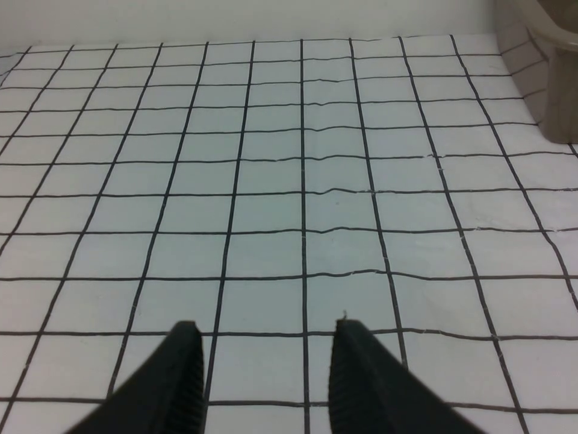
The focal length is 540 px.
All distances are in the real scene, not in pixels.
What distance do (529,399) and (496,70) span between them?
1.064 ft

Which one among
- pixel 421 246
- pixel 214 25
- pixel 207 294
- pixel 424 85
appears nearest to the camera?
pixel 207 294

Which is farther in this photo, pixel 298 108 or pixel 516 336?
pixel 298 108

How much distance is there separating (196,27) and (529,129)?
328mm

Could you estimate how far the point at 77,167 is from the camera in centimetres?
40.4

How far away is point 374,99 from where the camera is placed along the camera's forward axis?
1.524 ft

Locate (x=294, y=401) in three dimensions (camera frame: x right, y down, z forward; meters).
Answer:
(0.002, 0.088, 0.259)

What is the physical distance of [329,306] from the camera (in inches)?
11.86

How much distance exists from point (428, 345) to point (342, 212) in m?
0.11

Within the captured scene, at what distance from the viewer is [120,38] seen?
1.845 ft

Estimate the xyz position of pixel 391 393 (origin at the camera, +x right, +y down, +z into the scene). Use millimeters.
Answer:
(16, 27, 85)

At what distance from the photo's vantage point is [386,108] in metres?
0.45

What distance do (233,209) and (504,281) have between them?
170 mm

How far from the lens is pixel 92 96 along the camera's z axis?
48.3 cm

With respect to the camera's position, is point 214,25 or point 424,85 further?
point 214,25

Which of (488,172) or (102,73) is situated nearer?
(488,172)

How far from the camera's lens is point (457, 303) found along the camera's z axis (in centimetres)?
30.2

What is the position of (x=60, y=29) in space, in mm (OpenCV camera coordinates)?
(-237, -194, 557)

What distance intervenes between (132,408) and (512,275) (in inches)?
11.03

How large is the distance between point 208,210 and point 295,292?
93 mm

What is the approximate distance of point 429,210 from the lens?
359mm

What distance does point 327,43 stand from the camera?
1.793ft

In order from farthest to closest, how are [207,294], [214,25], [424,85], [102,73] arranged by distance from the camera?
[214,25]
[102,73]
[424,85]
[207,294]
